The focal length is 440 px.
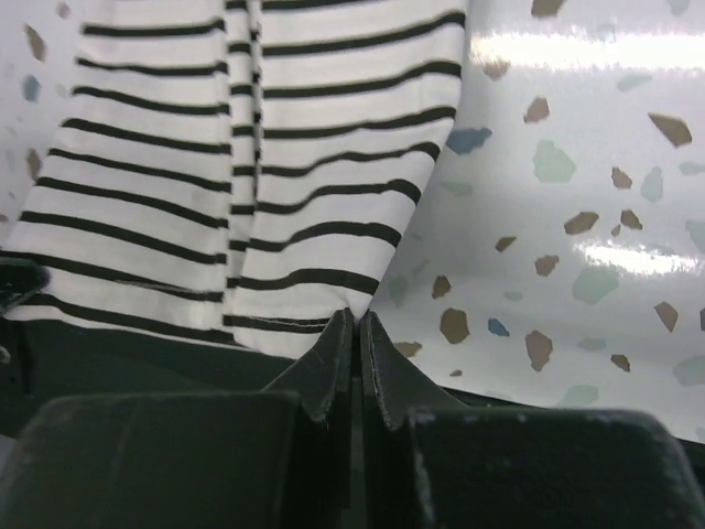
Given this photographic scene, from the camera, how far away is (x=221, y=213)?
21.0cm

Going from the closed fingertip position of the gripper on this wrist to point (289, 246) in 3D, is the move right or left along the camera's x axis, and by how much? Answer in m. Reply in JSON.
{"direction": "left", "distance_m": 0.029}

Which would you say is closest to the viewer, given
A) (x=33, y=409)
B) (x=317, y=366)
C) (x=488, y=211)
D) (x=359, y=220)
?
(x=317, y=366)

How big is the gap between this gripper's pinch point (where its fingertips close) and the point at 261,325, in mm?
40

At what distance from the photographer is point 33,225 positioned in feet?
0.618

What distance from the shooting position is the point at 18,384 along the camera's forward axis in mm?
319

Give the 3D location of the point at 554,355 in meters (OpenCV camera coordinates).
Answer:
(0.092, 0.040, 0.204)

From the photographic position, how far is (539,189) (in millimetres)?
187

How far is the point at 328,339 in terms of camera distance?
0.373 ft

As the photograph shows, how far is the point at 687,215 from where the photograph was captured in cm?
17.3

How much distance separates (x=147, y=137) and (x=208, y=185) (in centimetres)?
4.2

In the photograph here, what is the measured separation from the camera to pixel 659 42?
6.33 inches

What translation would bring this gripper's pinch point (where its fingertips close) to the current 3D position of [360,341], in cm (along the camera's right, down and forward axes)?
(0.1, 0.1, -3.4)

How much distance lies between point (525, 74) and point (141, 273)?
18.8cm

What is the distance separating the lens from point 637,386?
0.645ft

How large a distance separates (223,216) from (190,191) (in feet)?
0.068

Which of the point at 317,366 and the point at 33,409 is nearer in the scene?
the point at 317,366

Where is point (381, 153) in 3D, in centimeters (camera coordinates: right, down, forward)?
(0.8, -4.9, 17.9)

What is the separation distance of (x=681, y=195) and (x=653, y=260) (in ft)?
0.091

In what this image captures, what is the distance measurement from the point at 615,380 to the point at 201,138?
228 millimetres

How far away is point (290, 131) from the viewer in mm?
198

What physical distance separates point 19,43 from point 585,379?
35.7 cm

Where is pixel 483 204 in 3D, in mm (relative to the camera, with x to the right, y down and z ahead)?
(55, -30, 196)

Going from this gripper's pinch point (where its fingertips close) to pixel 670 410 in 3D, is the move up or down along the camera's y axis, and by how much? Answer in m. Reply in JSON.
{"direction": "down", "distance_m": 0.045}

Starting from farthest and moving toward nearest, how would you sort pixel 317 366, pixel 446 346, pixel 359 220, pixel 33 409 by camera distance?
pixel 33 409 → pixel 446 346 → pixel 359 220 → pixel 317 366

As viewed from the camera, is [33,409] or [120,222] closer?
[120,222]

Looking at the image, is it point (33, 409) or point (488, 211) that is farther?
point (33, 409)
